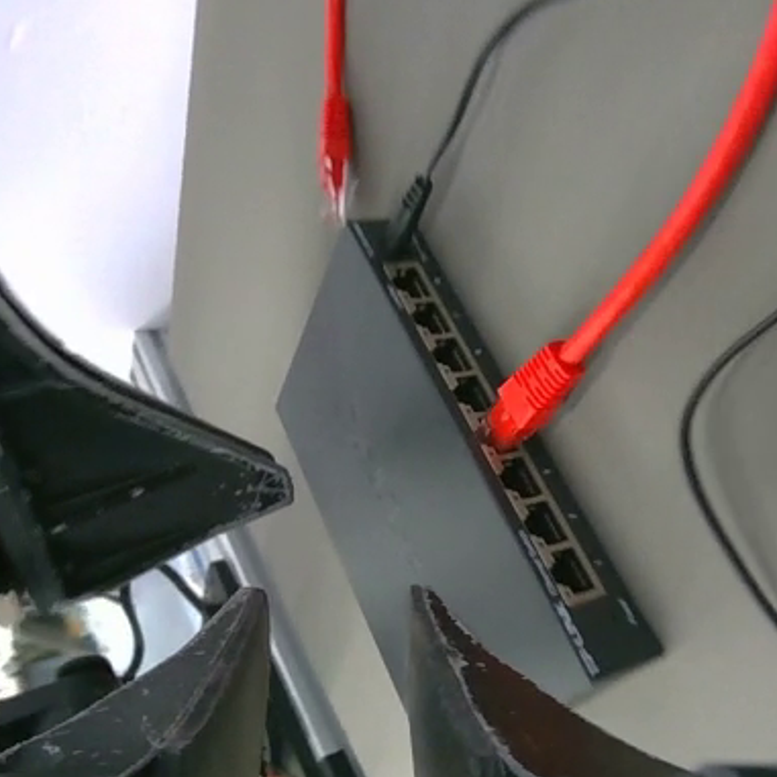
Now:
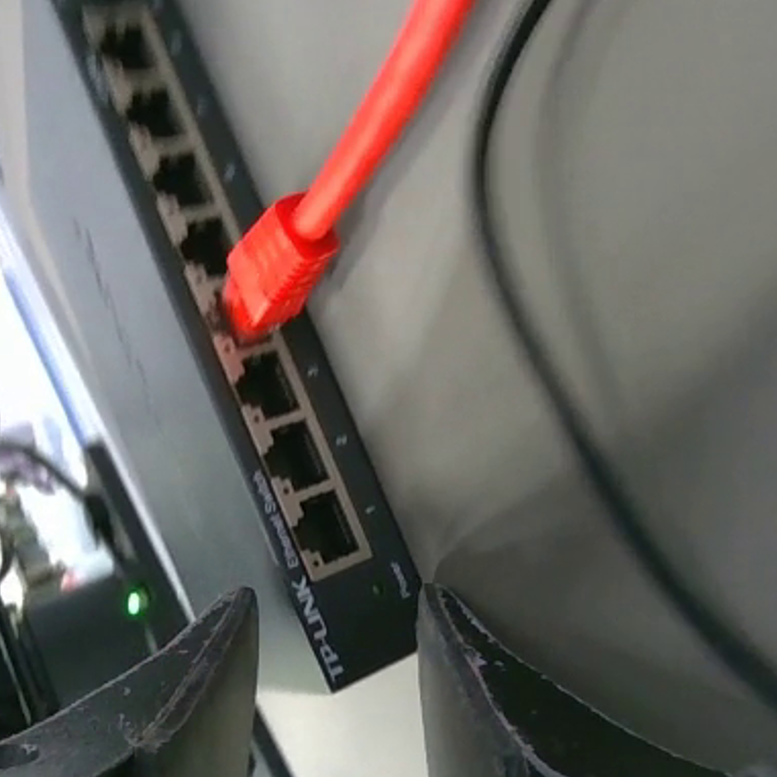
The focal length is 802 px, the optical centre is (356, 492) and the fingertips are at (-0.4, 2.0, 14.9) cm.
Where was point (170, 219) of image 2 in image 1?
[446, 375]
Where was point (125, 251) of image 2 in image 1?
[392, 409]
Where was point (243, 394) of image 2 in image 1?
[504, 482]
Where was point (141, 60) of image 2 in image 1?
[416, 291]
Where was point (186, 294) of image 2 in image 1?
[461, 418]
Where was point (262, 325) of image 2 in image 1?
[523, 431]
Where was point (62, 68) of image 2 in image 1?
[368, 296]
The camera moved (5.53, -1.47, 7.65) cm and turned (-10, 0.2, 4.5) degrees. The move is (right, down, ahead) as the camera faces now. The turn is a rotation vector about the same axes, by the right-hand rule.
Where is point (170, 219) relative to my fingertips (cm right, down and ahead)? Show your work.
Same point in image 1: (446, 375)
Lens distortion: small
With the camera's turn undone = (446, 375) rotated by (10, -0.2, -4.5) degrees = (431, 220)
Shift in x = 431 − 170 = 261 px
Pixels from centre = 431 − 356 = 75 px
Depth = (focal length × move right − pixels from centre × move ahead) ÷ shift = (802 × 5.53 − 75 × 7.65) ÷ 261 = (4435.06 − 573.75) ÷ 261 = 3861.31 ÷ 261 = 14.8 cm
Right of the camera = (x − centre x) × depth ÷ focal length = (170 − 356) × 14.8 ÷ 802 = -3.4 cm
Down from the camera = (y − centre y) × depth ÷ focal length = (219 − 492) × 14.8 ÷ 802 = -5.0 cm
From the fingertips = (right, down, depth) − fingertips = (-3.4, -5.0, 14.8) − (-0.4, 2.0, 14.9) = (-3.0, -7.0, -0.1) cm
Would closing now pinch that exact spot? no
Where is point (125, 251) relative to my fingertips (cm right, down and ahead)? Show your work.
Same point in image 1: (392, 409)
Lens distortion: small
With the camera's turn undone = (392, 409) rotated by (10, -0.2, -4.5) degrees = (378, 261)
Shift in x = 378 − 125 = 253 px
Pixels from centre = 378 − 356 = 22 px
Depth = (focal length × move right − pixels from centre × move ahead) ÷ shift = (802 × 5.53 − 22 × 7.65) ÷ 253 = (4435.06 − 168.3) ÷ 253 = 4266.76 ÷ 253 = 16.9 cm
Right of the camera = (x − centre x) × depth ÷ focal length = (125 − 356) × 16.9 ÷ 802 = -4.9 cm
Down from the camera = (y − centre y) × depth ÷ focal length = (251 − 492) × 16.9 ÷ 802 = -5.1 cm
From the fingertips = (right, down, depth) − fingertips = (-4.9, -5.1, 16.9) − (-0.4, 2.0, 14.9) = (-4.5, -7.1, 2.0) cm
Would closing now pinch that exact spot? no
